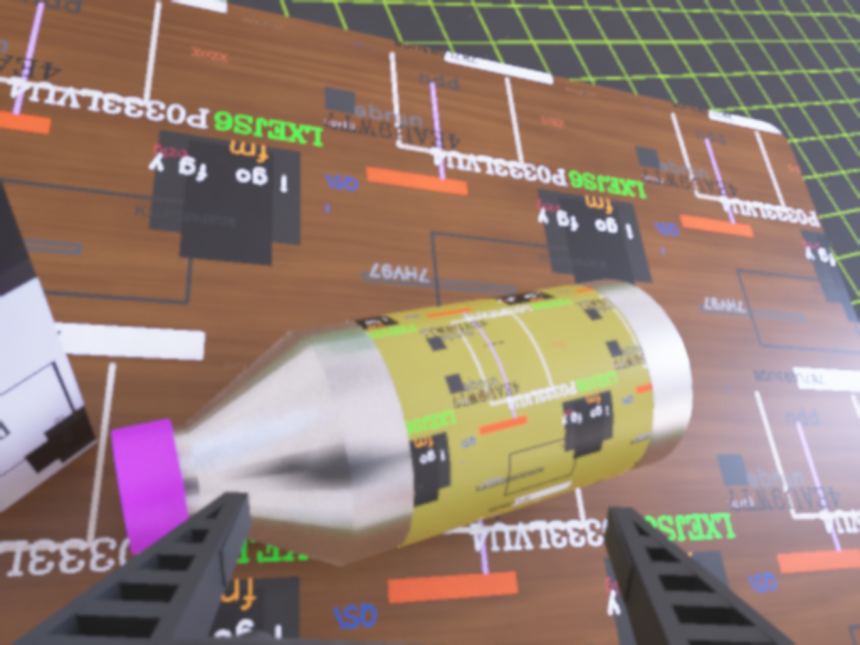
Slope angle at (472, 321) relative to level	35°
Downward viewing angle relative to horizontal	58°
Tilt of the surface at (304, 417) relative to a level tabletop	32°
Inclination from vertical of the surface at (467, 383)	90°
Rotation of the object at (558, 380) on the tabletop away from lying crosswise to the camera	19°
